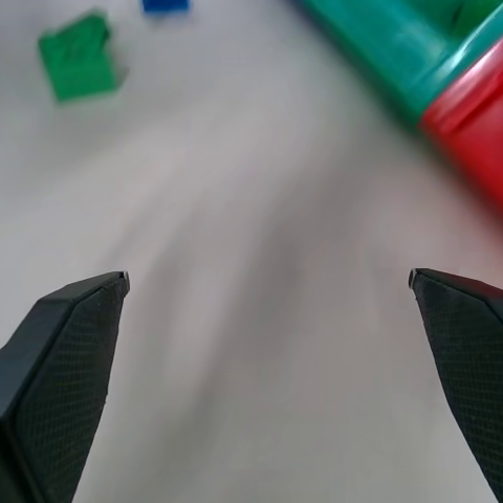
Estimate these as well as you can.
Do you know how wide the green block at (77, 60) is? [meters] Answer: About 0.032 m.
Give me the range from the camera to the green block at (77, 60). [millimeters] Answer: About 199 mm.
